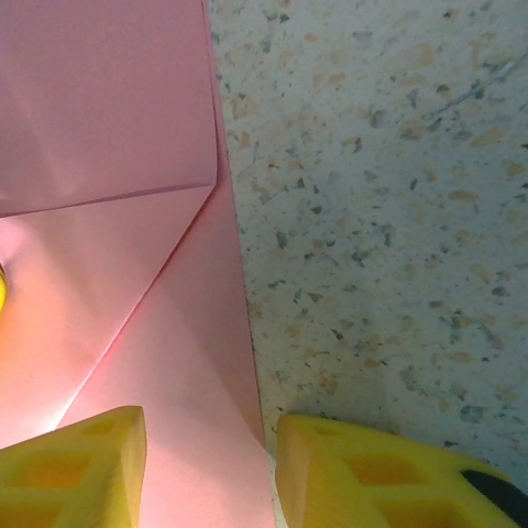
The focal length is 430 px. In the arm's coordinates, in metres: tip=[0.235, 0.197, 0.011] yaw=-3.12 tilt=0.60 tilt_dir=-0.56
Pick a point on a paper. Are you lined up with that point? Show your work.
Paper: pixel (73, 121)
Going straight down, the gripper lands at: (225, 417)
Error right in the picture: about -0.041 m
Error up in the picture: about 0.069 m
Picture right, in the arm's axes = (cos(yaw), sin(yaw)) = (cos(-3.12), sin(-3.12)) = (-1.000, -0.022)
Picture up, in the arm's axes = (-sin(yaw), cos(yaw)) = (0.022, -1.000)
Move = error right * picture right + error up * picture up = -0.041 * (-1.000, -0.022) + 0.069 * (0.022, -1.000) = (0.043, -0.068) m
Goal = tip + move = (0.235, 0.197) + (0.043, -0.068) = (0.278, 0.129) m
Distance to move = sqrt(0.043^2 + (-0.068)^2) = 0.080 m
Lined up (within 0.02 m)? 0.080 >= 0.02, so no
